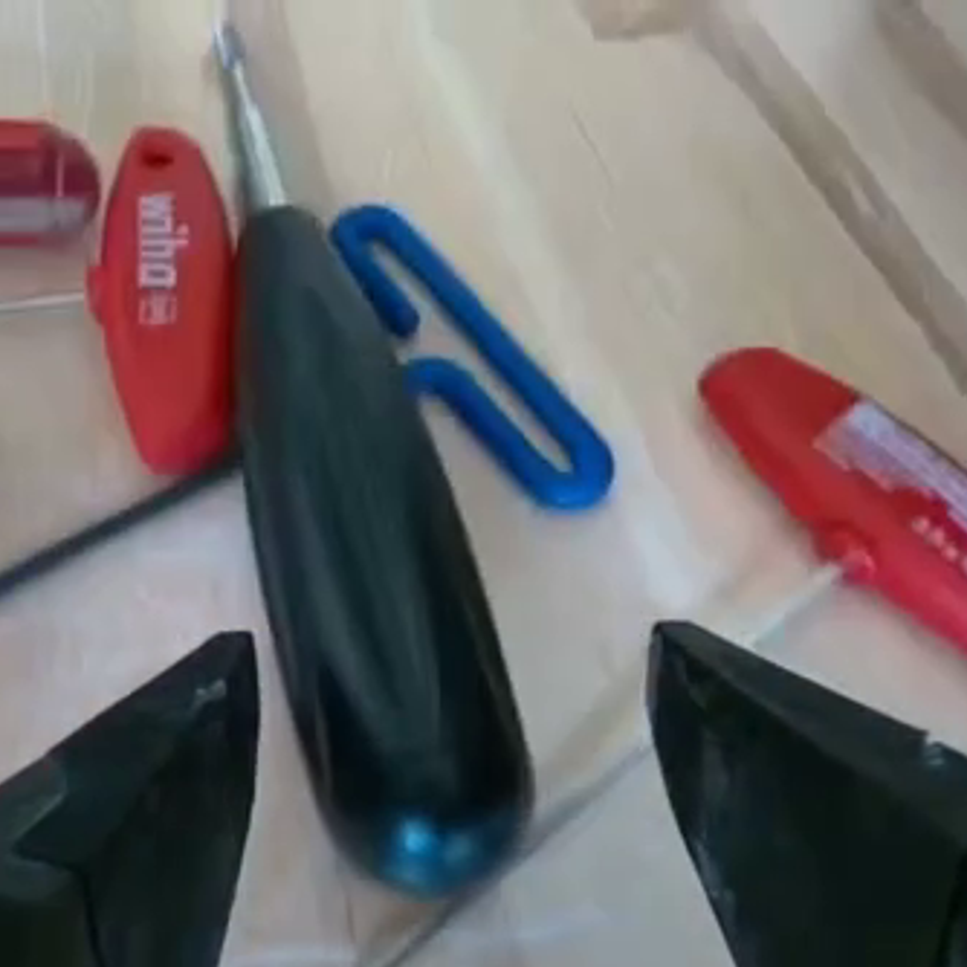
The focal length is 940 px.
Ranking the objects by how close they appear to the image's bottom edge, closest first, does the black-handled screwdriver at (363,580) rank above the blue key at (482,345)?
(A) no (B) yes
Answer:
B
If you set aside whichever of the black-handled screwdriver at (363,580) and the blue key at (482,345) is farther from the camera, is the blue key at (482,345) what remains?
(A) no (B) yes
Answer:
A
